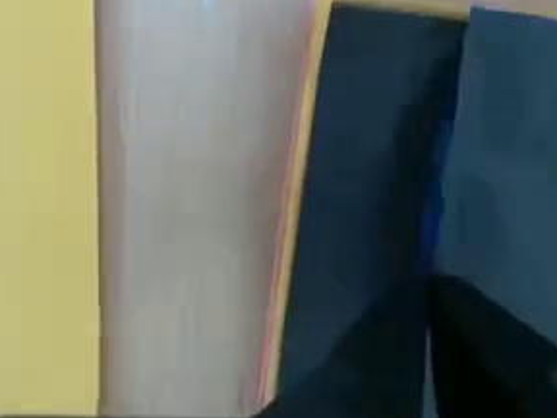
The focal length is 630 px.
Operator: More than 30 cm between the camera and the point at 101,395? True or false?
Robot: false
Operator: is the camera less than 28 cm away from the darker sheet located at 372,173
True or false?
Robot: true
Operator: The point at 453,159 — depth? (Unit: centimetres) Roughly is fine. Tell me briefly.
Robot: Depth: 11 cm.
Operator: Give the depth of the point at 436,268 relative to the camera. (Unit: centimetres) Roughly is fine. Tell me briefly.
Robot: Around 12 cm.
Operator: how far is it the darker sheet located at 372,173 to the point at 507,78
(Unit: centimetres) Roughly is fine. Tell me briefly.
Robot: Just about 3 cm.
